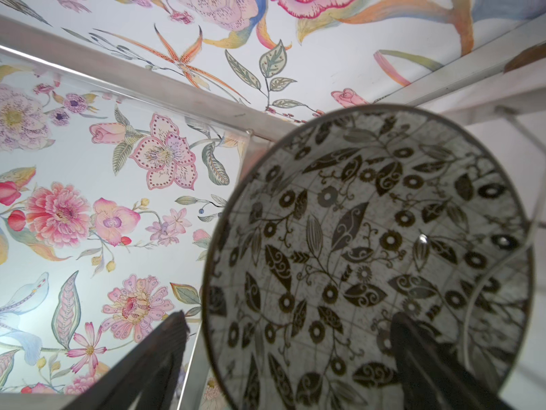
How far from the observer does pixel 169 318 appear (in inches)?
3.73

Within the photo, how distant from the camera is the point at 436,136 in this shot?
8.0 cm

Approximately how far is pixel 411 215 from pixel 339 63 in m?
0.229

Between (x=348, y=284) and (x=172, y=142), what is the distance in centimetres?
55.6

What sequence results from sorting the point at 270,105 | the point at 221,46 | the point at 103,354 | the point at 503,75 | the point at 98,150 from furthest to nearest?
the point at 103,354
the point at 98,150
the point at 270,105
the point at 221,46
the point at 503,75

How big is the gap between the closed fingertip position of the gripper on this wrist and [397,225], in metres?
0.071

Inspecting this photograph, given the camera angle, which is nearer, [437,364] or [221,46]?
[437,364]

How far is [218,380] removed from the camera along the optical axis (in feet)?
0.236

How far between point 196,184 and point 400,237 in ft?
1.770

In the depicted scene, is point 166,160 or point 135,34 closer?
point 135,34

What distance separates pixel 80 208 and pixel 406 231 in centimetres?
64.9

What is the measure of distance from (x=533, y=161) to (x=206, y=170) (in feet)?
1.862

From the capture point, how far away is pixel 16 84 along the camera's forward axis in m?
0.491

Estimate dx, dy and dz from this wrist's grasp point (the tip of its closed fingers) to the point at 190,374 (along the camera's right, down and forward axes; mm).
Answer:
(-51, 39, 35)

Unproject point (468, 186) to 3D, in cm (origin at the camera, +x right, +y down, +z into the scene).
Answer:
(7.9, -0.7, 8.7)

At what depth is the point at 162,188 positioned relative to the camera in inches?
22.36

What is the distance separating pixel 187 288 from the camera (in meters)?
0.601

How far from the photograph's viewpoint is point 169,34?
32.2 cm

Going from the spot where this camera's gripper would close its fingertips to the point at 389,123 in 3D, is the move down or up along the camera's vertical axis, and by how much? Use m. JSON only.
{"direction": "up", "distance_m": 0.075}

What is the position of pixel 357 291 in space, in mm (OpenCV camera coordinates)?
(45, 42, 119)

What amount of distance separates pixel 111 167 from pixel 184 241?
227mm

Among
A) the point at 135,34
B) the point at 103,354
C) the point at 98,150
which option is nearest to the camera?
the point at 135,34

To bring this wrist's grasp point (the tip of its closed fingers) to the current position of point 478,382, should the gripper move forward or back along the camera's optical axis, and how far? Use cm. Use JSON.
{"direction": "back", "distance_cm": 3.5}

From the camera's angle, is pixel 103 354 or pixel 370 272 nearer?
pixel 370 272

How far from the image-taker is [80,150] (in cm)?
52.5

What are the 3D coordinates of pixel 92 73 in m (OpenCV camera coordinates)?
(-0.084, -0.057, 0.110)

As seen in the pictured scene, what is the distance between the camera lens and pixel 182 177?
0.576m
